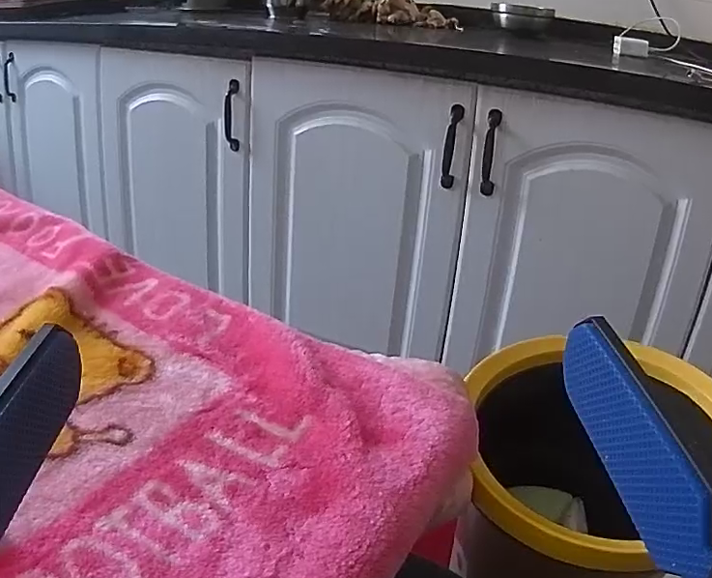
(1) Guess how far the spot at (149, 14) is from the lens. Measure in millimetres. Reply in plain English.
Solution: The z-distance from the camera to the spot at (149, 14) is 1217 millimetres.
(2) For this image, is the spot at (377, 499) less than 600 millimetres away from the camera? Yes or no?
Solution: yes
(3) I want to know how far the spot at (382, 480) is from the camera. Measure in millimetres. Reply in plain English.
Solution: From the viewpoint of this photo, the spot at (382, 480) is 331 millimetres away.
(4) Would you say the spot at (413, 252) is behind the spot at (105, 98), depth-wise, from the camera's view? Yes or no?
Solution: no
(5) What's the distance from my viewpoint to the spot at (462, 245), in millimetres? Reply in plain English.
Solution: The range from the camera to the spot at (462, 245) is 921 millimetres.
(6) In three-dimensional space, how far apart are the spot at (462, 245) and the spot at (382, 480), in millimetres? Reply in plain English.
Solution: The vector from the spot at (462, 245) to the spot at (382, 480) has a length of 634 millimetres.
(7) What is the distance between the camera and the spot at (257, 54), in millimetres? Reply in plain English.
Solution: From where the picture was taken, the spot at (257, 54) is about 930 millimetres away.
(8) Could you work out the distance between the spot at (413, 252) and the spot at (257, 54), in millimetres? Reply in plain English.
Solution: The 3D distance between the spot at (413, 252) and the spot at (257, 54) comes to 421 millimetres.
